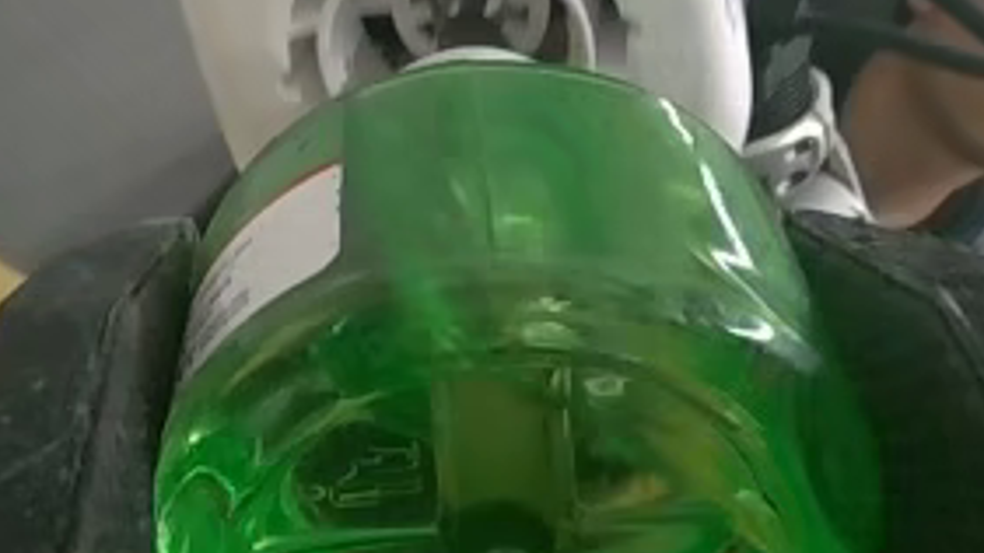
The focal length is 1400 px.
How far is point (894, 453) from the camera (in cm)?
7.9
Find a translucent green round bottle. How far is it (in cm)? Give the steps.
Pixel: (520, 491)
Edges: (166, 430), (866, 430)
Apparent size = 866 − 166 = 700 px
Real size ≈ 4.0 cm
Depth = focal length × real size / apparent size = 1400 × 4.0 / 700 = 8.0 cm
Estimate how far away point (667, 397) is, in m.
0.076
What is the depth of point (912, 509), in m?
0.076
